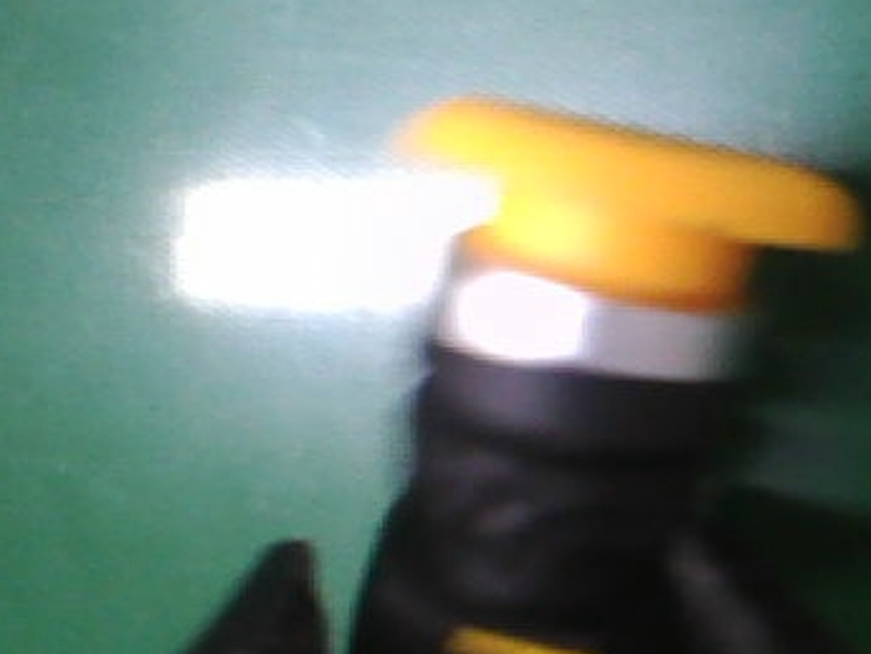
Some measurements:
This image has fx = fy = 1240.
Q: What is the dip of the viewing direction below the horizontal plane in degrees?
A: 71°
